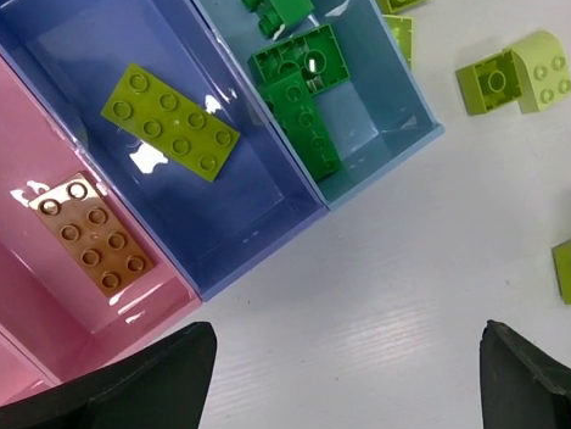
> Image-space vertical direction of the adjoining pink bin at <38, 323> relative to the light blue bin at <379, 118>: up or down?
down
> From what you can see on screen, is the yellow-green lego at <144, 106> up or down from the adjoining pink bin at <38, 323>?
up
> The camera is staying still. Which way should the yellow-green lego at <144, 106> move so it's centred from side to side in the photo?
right
